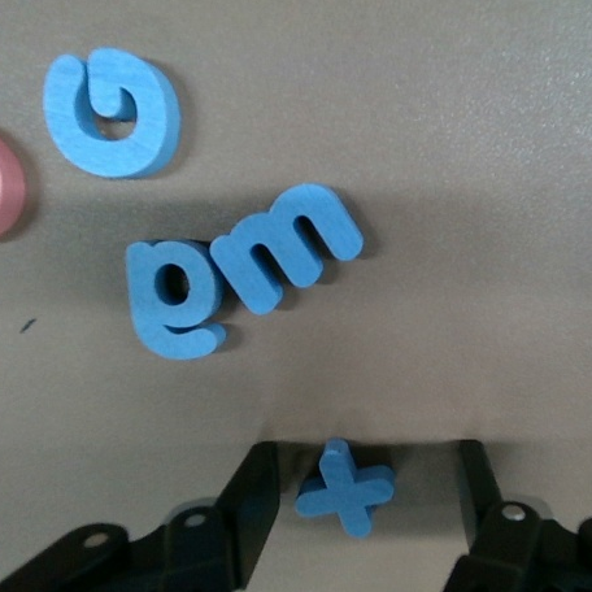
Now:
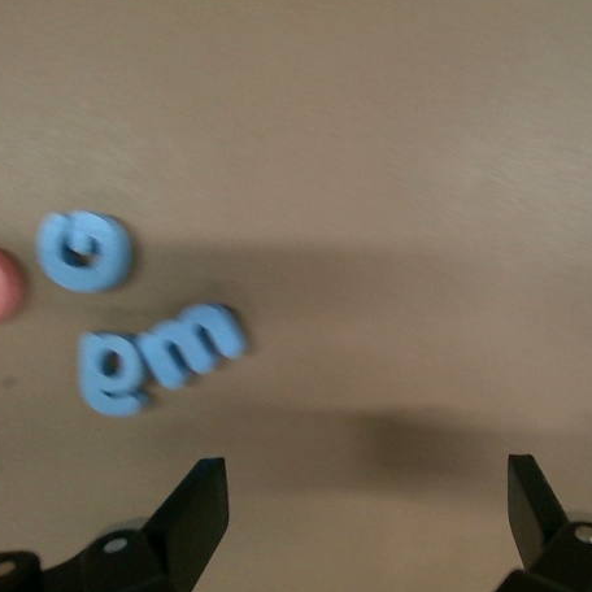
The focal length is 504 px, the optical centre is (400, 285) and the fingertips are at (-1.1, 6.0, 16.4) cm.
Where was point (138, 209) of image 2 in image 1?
[185, 43]
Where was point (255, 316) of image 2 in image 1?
[376, 198]
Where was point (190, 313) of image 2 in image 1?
[285, 198]
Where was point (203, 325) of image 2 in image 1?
[306, 214]
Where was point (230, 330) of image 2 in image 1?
[345, 221]
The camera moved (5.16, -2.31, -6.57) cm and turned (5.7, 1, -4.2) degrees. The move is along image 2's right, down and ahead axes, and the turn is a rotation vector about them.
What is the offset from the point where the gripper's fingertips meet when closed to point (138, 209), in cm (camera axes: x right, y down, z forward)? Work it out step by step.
Match in image 1: (185, 43)
Lens distortion: small
Without the rotation = (185, 43) rotated by (-5.7, -1, 4.2) degrees = (200, 86)
Disparity in y = 86 − 209 = -123 px
Pixels from centre = 86 − 285 = -199 px
Depth = (focal length × move down − pixels from centre × move ahead) / disparity = (504 × (-2.31) − (-199) × (-6.57)) / (-123) = (-1164.24 − 1307.43) / (-123) = -2471.67 / (-123) = 20.1 cm
Right of the camera = (x − centre x) × depth / focal length = (138 − 400) × 20.1 / 504 = -10.4 cm
Down from the camera = (y − centre y) × depth / focal length = (209 − 285) × 20.1 / 504 = -3.0 cm
From the fingertips = (right, down, depth) − fingertips = (-10.4, -3.0, 20.1) − (-1.1, 6.0, 16.4) = (-9.3, -9.0, 3.7) cm
Would closing now pinch that exact spot? no
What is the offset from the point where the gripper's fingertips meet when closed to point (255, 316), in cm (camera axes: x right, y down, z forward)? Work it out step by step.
Match in image 1: (376, 198)
Lens distortion: small
Without the rotation = (376, 198) rotated by (-5.7, -1, 4.2) degrees = (372, 247)
Disparity in x = 372 − 255 = 117 px
Pixels from centre = 372 − 400 = -28 px
Depth = (focal length × move right − pixels from centre × move ahead) / disparity = (504 × 5.16 − (-28) × (-6.57)) / 117 = (2600.64 − 183.96) / 117 = 2416.68 / 117 = 20.7 cm
Right of the camera = (x − centre x) × depth / focal length = (255 − 400) × 20.7 / 504 = -6.0 cm
Down from the camera = (y − centre y) × depth / focal length = (316 − 285) × 20.7 / 504 = 1.3 cm
From the fingertips = (right, down, depth) − fingertips = (-6.0, 1.3, 20.7) − (-1.1, 6.0, 16.4) = (-4.9, -4.7, 4.3) cm
Would closing now pinch that exact spot? no
